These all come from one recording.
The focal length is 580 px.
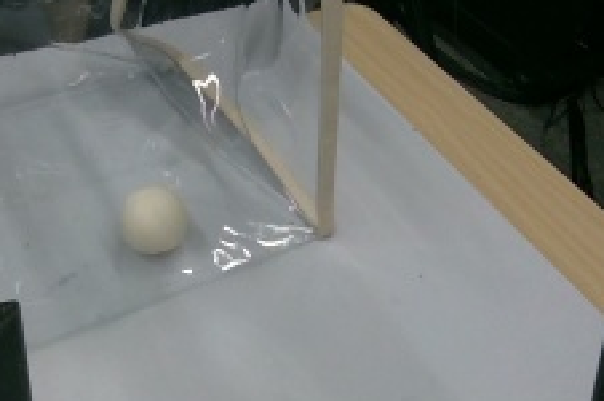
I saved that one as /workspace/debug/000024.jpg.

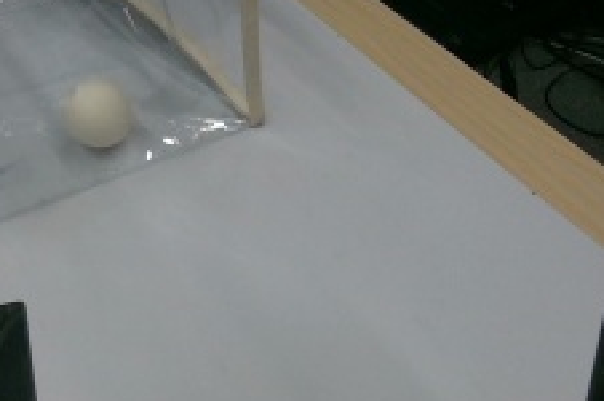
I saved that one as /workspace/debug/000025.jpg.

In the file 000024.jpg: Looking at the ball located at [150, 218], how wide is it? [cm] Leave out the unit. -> 4.1
